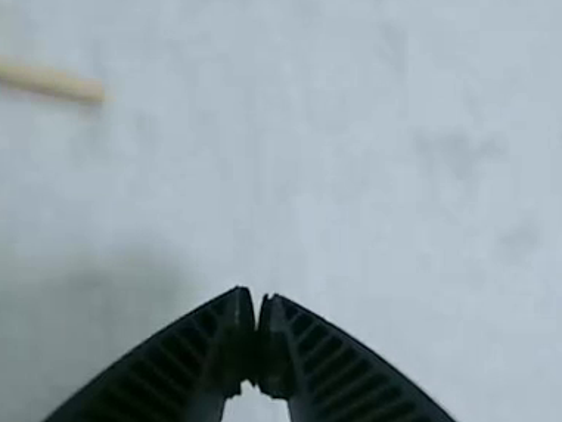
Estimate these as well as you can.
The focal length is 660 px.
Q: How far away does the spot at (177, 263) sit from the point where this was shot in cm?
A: The spot at (177, 263) sits about 15.7cm away.
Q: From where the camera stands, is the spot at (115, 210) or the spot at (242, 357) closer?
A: The spot at (242, 357), I think.
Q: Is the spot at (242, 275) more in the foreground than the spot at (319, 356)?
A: No.
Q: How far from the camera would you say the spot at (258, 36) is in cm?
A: Approximately 17.0cm.
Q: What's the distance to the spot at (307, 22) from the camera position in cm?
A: Roughly 17.5cm.
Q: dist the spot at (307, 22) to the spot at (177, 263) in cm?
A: approx 7.1cm
